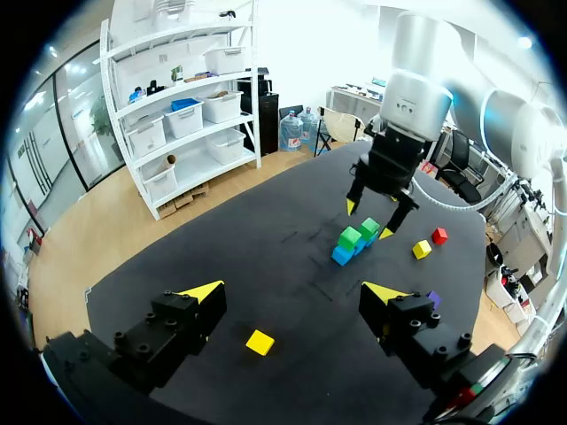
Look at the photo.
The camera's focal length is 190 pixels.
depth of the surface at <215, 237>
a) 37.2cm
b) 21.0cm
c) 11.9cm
a
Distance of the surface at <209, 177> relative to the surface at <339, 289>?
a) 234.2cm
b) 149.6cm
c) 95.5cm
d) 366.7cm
b
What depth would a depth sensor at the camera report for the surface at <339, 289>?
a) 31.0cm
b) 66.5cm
a
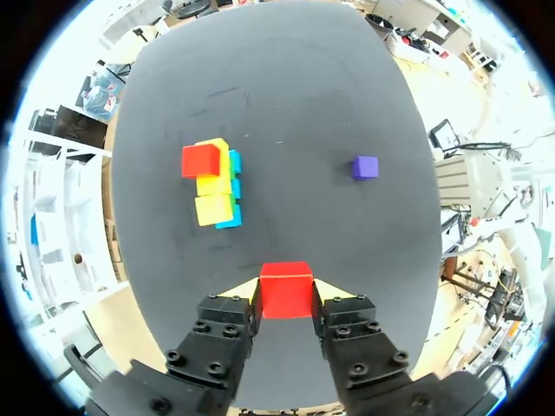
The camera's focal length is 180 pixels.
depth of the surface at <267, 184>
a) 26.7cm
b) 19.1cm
a
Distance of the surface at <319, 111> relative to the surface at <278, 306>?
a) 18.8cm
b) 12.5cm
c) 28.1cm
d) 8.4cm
c
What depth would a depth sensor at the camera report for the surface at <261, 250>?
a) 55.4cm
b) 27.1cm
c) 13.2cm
b
